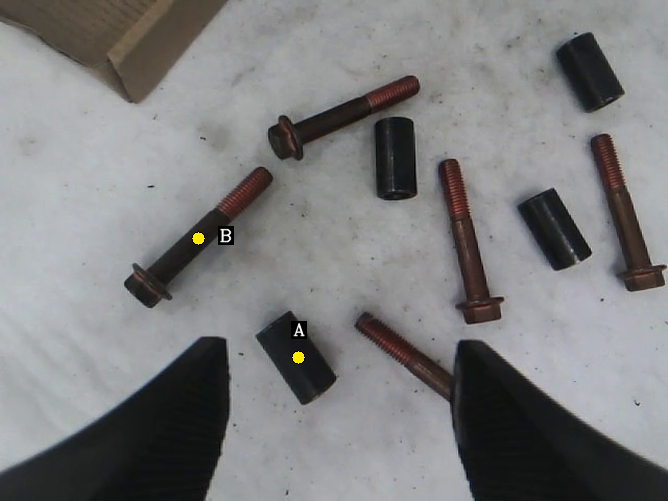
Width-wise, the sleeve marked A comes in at 17 mm.
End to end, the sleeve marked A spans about 34 mm.
